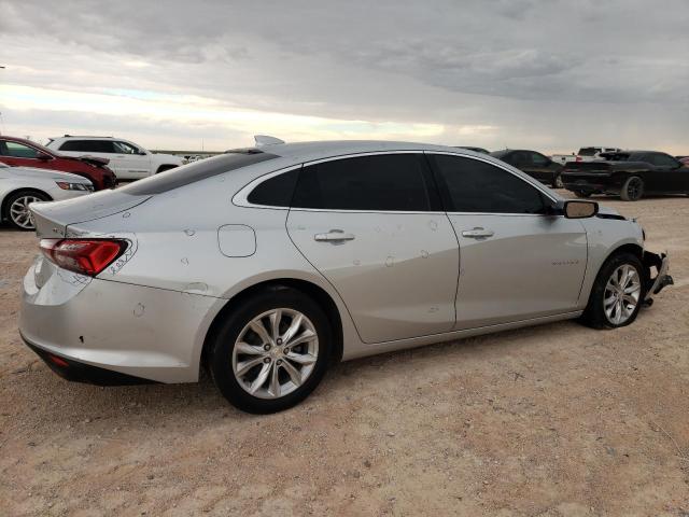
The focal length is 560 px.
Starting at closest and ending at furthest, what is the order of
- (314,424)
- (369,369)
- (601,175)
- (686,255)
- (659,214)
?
(314,424) < (369,369) < (686,255) < (659,214) < (601,175)

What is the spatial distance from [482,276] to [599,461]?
136 cm

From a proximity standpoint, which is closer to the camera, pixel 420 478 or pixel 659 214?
pixel 420 478

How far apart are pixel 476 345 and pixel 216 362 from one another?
2149 millimetres

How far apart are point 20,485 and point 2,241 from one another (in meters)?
6.53

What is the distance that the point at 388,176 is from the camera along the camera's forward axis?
11.6 ft

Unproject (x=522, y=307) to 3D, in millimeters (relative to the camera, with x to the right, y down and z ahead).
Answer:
(1280, 352, 4043)

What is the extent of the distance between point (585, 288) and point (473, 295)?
1.21 m

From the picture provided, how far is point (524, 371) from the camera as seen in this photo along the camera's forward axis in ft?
12.5

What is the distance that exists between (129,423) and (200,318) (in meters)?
0.80

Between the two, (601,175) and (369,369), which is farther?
(601,175)

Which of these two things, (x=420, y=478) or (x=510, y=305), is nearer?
(x=420, y=478)

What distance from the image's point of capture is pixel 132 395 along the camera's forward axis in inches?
133

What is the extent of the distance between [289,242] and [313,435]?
1028mm

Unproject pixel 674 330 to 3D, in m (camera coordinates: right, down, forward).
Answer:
(2.76, 0.60, 4.70)

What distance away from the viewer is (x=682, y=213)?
506 inches

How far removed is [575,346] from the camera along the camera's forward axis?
426 centimetres

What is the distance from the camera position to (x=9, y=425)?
3002 mm

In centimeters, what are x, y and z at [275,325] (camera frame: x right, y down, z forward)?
(-37, 36, 303)

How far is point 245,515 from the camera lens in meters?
2.34

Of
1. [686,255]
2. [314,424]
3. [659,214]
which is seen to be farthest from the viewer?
[659,214]

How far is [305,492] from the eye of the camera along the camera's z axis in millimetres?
2490

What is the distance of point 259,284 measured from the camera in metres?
2.97
